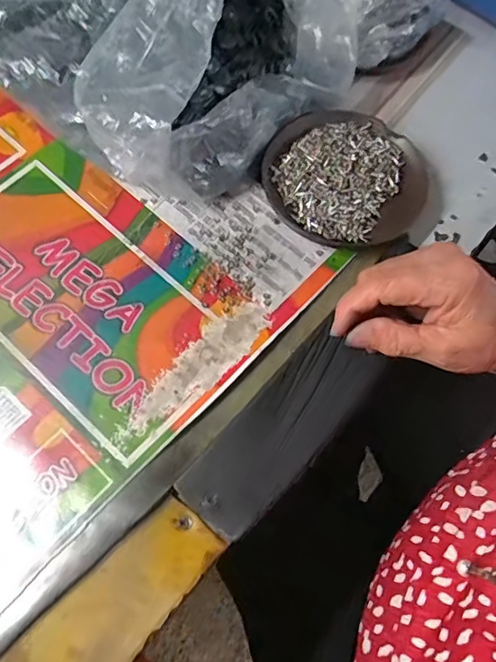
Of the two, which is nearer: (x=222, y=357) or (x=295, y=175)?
(x=222, y=357)

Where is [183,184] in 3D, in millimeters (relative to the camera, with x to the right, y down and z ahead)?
(-44, -99, 365)

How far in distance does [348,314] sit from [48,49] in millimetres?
302

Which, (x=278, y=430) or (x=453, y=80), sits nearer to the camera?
(x=278, y=430)

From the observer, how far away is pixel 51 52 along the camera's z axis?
1.321ft

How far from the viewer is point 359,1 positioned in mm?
401

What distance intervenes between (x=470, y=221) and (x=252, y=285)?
17.1 centimetres

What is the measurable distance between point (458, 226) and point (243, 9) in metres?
0.246

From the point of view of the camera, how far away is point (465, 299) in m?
0.279

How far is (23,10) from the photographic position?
40.4 cm

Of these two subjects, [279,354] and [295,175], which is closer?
[279,354]

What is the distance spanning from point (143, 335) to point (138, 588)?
0.501ft

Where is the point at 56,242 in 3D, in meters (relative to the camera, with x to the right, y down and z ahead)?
(-0.133, -0.061, 0.373)

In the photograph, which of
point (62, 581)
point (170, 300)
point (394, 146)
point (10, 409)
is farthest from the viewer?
point (394, 146)

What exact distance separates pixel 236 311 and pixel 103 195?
13.4 cm

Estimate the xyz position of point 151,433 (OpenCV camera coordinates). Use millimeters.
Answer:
(-59, 62, 317)

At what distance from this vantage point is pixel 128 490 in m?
0.304

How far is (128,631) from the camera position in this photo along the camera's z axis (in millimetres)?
278

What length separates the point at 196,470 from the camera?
30.7cm

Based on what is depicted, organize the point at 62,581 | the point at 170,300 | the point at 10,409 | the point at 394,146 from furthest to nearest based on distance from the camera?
1. the point at 394,146
2. the point at 170,300
3. the point at 10,409
4. the point at 62,581

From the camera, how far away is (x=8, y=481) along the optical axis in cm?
30.8

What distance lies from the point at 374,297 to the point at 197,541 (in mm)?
171

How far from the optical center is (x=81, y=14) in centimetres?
40.5
